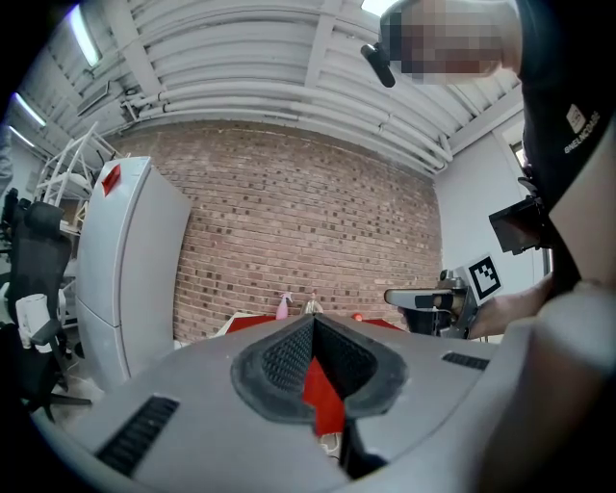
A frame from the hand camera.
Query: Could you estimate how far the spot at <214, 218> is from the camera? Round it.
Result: about 1.01 metres
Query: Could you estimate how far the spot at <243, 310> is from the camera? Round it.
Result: about 0.96 metres
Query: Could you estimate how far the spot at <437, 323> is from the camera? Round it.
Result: about 0.19 metres
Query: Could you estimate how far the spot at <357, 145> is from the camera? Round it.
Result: about 1.43 metres
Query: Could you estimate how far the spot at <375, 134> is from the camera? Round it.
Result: about 1.27 metres
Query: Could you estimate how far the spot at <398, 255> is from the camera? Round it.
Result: about 1.31 metres
